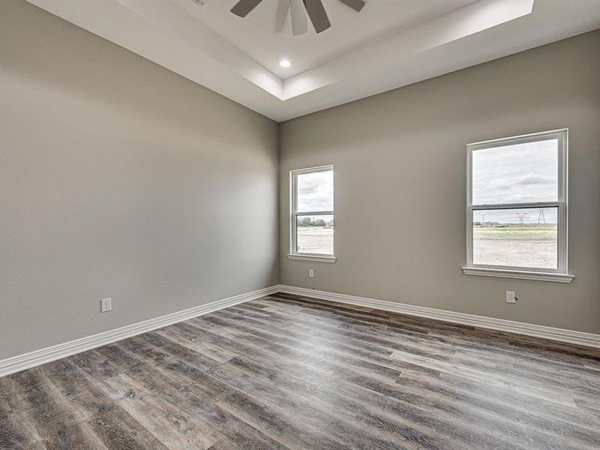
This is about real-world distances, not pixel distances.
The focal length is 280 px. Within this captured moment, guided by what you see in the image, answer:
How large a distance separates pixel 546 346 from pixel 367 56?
3.49m

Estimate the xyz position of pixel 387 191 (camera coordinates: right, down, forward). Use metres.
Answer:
(1.19, -0.45, 3.74)

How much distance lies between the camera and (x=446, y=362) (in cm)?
229

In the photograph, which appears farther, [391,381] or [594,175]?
[594,175]

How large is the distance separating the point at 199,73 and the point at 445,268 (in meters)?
3.75

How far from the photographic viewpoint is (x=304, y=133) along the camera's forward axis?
459 cm

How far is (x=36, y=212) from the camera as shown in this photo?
7.92 feet

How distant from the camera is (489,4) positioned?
2488 mm

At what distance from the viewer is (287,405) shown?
1.80 m

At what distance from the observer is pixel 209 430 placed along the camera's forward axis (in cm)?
160

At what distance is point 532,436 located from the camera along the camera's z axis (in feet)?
4.87

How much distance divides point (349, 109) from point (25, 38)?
11.3ft

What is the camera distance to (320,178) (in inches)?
178

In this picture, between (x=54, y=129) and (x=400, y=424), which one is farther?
(x=54, y=129)

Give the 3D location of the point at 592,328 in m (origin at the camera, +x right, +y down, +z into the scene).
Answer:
(2.75, 0.97, 2.54)

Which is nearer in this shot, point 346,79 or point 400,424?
point 400,424

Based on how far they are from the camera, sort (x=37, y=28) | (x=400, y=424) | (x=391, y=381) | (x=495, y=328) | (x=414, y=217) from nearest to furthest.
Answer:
(x=400, y=424), (x=391, y=381), (x=37, y=28), (x=495, y=328), (x=414, y=217)

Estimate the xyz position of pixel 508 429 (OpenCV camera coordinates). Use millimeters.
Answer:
(1180, 1151, 1538)

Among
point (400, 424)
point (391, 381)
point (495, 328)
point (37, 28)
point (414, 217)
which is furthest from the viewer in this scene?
point (414, 217)

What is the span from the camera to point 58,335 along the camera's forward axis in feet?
8.24

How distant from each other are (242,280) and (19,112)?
2.93m

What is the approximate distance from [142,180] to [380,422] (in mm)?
3104

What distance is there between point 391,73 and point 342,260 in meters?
2.53
